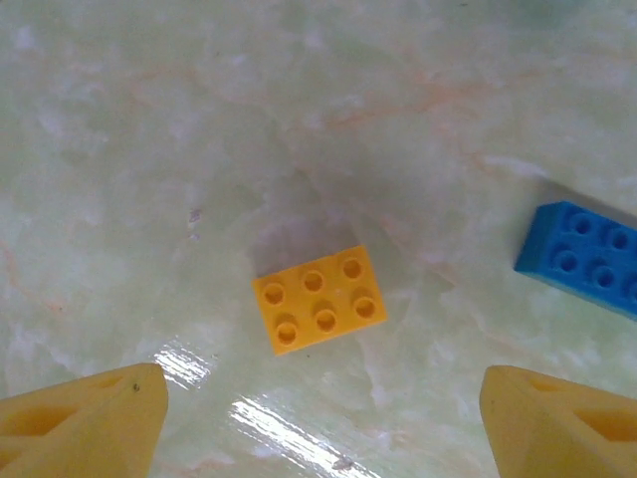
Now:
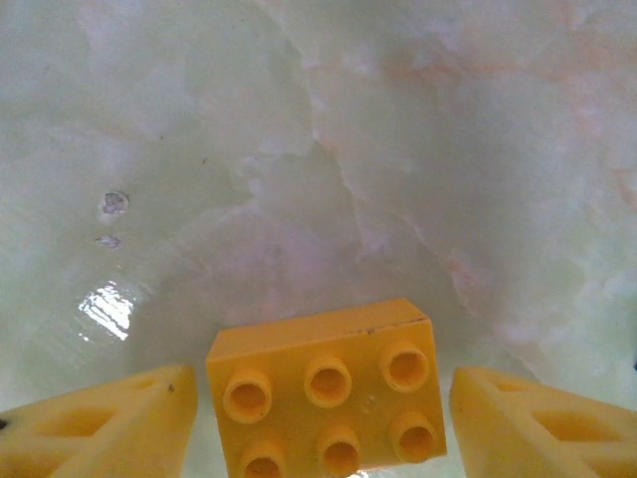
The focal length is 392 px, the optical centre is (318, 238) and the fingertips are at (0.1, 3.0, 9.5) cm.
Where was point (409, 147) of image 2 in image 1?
[346, 162]
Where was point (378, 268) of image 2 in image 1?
[341, 230]
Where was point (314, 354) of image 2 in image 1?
[305, 270]
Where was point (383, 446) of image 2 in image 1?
[349, 315]
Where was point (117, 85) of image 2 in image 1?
[190, 156]
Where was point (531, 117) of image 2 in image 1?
[413, 133]
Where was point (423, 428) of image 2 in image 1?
[369, 302]
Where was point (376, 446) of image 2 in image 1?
[346, 315]
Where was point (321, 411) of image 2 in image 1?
[312, 298]
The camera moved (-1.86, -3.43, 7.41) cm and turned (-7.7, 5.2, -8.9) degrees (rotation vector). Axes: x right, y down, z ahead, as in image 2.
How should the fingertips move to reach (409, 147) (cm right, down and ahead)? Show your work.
In image 1: (346, 162)
Lens distortion: small
With the camera's turn undone = (346, 162) rotated by (7.7, -5.2, 8.9) degrees = (327, 109)
Shift in x = 327 - 409 = -82 px
Pixels from centre = 327 - 318 = 9 px
Depth = (focal length × move right - pixels from centre × move ahead) / shift = (392 × (-1.86) - 9 × 7.41) / (-82) = (-729.12 - 66.69) / (-82) = -795.81 / (-82) = 9.7 cm
Right of the camera = (x - centre x) × depth / focal length = (409 - 318) × 9.7 / 392 = 2.3 cm
Down from the camera = (y - centre y) × depth / focal length = (147 - 238) × 9.7 / 392 = -2.3 cm
From the fingertips = (right, down, depth) - fingertips = (2.3, -2.3, 9.7) - (0.1, 3.0, 9.5) = (2.2, -5.3, 0.2) cm
Would the fingertips close on that exact spot? no
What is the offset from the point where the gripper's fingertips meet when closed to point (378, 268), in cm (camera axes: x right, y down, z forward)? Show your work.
In image 1: (341, 230)
Lens distortion: small
With the camera's turn undone = (341, 230) rotated by (7.7, -5.2, 8.9) degrees = (311, 178)
Shift in y = 178 - 268 = -90 px
Pixels from centre = 178 - 238 = -60 px
Depth = (focal length × move down - pixels from centre × move ahead) / shift = (392 × (-3.43) - (-60) × 7.41) / (-90) = (-1344.56 - (-444.6)) / (-90) = -899.96 / (-90) = 10.0 cm
Right of the camera = (x - centre x) × depth / focal length = (378 - 318) × 10.0 / 392 = 1.5 cm
Down from the camera = (y - centre y) × depth / focal length = (268 - 238) × 10.0 / 392 = 0.8 cm
From the fingertips = (right, down, depth) - fingertips = (1.5, 0.8, 10.0) - (0.1, 3.0, 9.5) = (1.4, -2.2, 0.5) cm
Would the fingertips close on that exact spot? maybe
